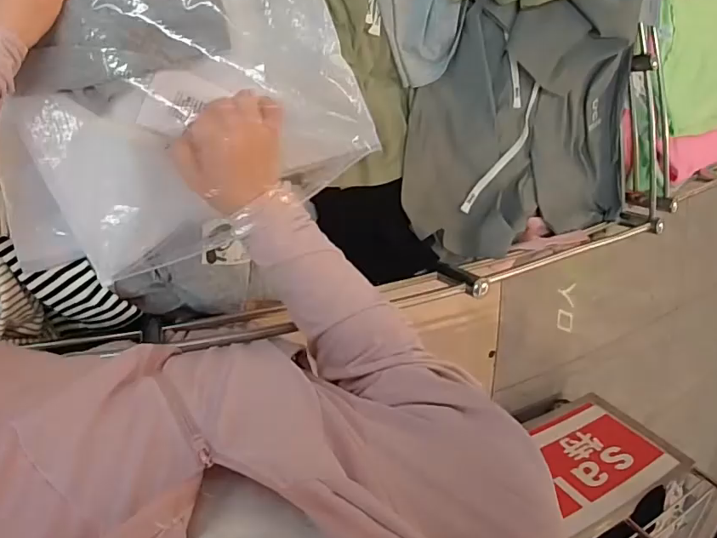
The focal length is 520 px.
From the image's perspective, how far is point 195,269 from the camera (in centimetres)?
57.4

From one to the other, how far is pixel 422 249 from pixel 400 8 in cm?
29.9

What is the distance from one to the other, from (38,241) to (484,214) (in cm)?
54.8

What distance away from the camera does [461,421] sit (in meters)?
0.338

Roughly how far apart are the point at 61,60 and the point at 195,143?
139 millimetres

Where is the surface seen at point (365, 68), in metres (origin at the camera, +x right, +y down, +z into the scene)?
(0.017, -0.239, 0.605)

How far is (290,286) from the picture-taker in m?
0.470

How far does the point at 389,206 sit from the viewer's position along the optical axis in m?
0.655

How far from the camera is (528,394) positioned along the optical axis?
1981 millimetres

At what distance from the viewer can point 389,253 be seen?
26.63 inches

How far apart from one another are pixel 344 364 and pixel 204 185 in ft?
0.651

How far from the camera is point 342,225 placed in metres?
0.654

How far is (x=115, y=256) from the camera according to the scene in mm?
472

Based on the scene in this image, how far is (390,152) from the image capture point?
649 mm

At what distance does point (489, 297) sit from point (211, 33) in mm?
1448

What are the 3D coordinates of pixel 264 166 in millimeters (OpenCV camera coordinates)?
(-84, -92, 457)

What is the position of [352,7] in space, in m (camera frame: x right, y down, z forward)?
(0.007, -0.293, 0.548)
